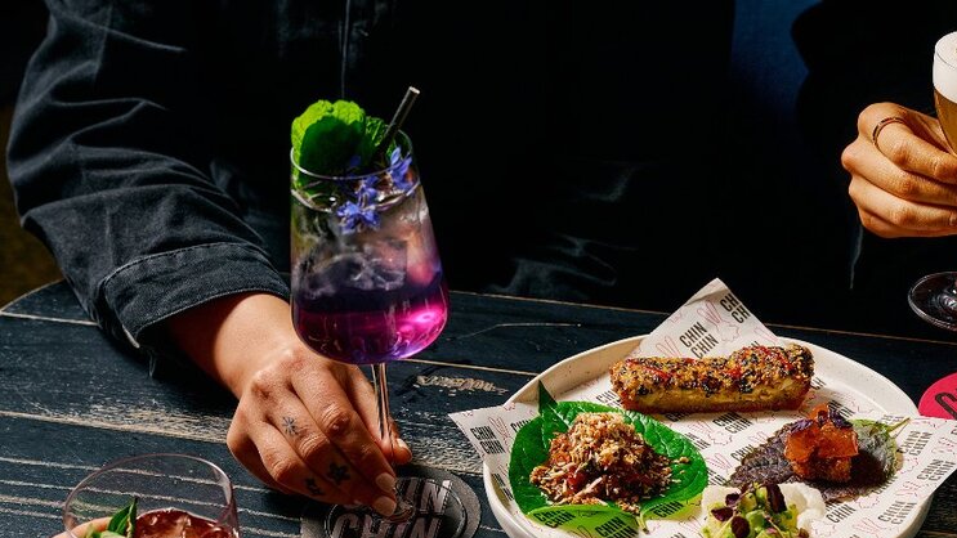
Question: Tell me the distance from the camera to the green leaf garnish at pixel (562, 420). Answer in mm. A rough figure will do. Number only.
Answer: 996

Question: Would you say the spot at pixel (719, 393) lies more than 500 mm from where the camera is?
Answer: Yes.

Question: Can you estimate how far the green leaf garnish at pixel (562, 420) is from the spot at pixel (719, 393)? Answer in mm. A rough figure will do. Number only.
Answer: 93

